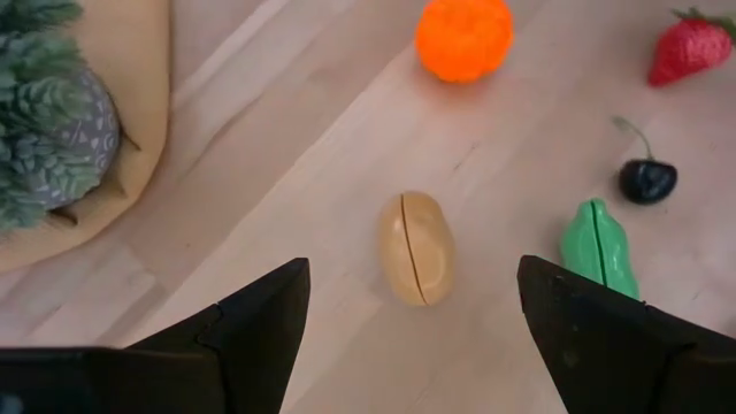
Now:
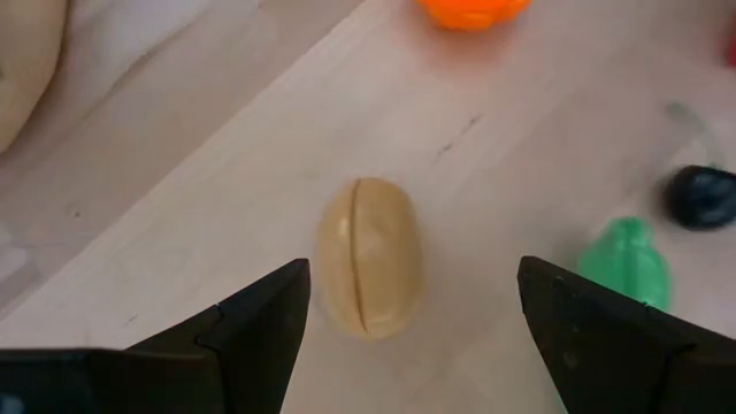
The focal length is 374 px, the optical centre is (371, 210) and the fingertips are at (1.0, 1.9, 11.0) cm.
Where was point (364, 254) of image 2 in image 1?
[415, 243]
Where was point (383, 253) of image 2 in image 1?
[428, 241]
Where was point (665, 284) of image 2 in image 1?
[625, 243]
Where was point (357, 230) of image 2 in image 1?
[407, 228]
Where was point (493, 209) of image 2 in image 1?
[498, 205]
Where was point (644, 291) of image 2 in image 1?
[610, 248]
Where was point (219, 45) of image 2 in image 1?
[282, 109]
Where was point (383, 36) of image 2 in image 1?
[400, 92]
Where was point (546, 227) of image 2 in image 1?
[537, 212]
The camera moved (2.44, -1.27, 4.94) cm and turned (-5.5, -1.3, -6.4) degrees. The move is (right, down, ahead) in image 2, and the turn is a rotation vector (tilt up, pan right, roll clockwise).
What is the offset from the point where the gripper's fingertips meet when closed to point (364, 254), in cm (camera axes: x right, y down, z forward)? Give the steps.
Match in image 1: (415, 243)
Lens distortion: small
Without the rotation = (415, 243) rotated by (5.5, 1.3, 6.4) degrees = (421, 212)
Disparity in x = 421 − 364 = 57 px
Pixels from centre = 421 − 371 = 50 px
Depth = (focal length × move right − pixels from centre × move ahead) ÷ disparity = (374 × 2.44 − 50 × 4.94) ÷ 57 = (912.56 − 247) ÷ 57 = 665.56 ÷ 57 = 11.7 cm
Right of the camera = (x − centre x) × depth ÷ focal length = (364 − 371) × 11.7 ÷ 374 = -0.2 cm
Down from the camera = (y − centre y) × depth ÷ focal length = (254 − 210) × 11.7 ÷ 374 = 1.4 cm
From the fingertips = (right, down, depth) − fingertips = (-0.2, 1.4, 11.7) − (1.0, 1.9, 11.0) = (-1.2, -0.5, 0.7) cm
Between the fingers? maybe
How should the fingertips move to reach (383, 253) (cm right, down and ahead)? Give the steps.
Match in image 1: (428, 241)
Lens distortion: small
Without the rotation = (428, 241) rotated by (5.5, 1.3, 6.4) degrees = (435, 212)
Disparity in x = 435 − 383 = 52 px
Pixels from centre = 435 − 371 = 64 px
Depth = (focal length × move right − pixels from centre × move ahead) ÷ disparity = (374 × 2.44 − 64 × 4.94) ÷ 52 = (912.56 − 316.16) ÷ 52 = 596.4 ÷ 52 = 11.5 cm
Right of the camera = (x − centre x) × depth ÷ focal length = (383 − 371) × 11.5 ÷ 374 = 0.4 cm
Down from the camera = (y − centre y) × depth ÷ focal length = (253 − 210) × 11.5 ÷ 374 = 1.3 cm
From the fingertips = (right, down, depth) − fingertips = (0.4, 1.3, 11.5) − (1.0, 1.9, 11.0) = (-0.6, -0.6, 0.5) cm
Between the fingers? maybe
